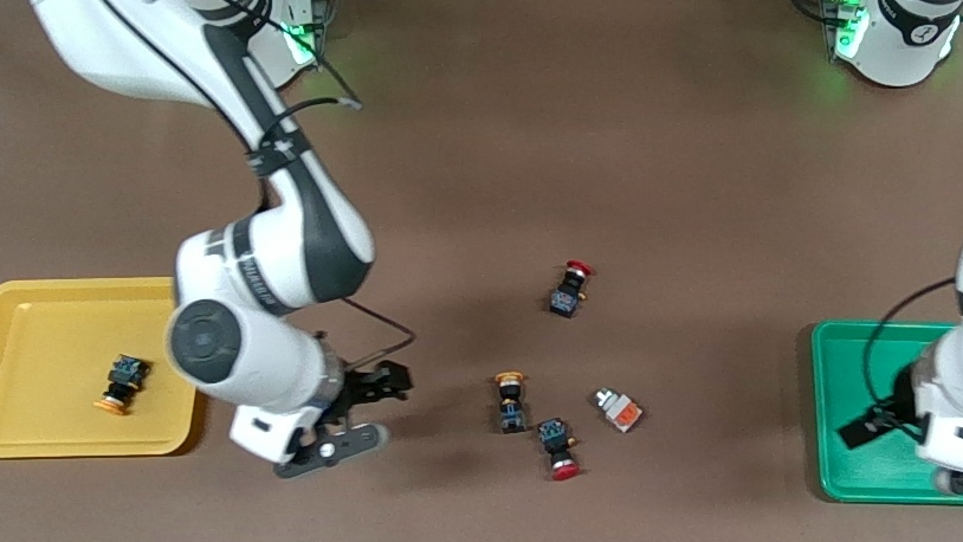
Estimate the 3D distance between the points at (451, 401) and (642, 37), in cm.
68.8
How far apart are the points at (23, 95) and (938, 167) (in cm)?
149.8
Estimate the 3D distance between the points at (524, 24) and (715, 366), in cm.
66.7
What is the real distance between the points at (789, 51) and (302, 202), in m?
0.934
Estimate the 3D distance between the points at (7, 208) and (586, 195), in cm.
90.8
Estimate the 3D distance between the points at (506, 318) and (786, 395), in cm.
41.3
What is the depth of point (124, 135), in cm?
125.5
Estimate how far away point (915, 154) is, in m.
1.218
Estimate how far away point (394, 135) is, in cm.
124.9
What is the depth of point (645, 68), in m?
1.276
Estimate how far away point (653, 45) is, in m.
1.287
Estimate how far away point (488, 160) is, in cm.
122.9
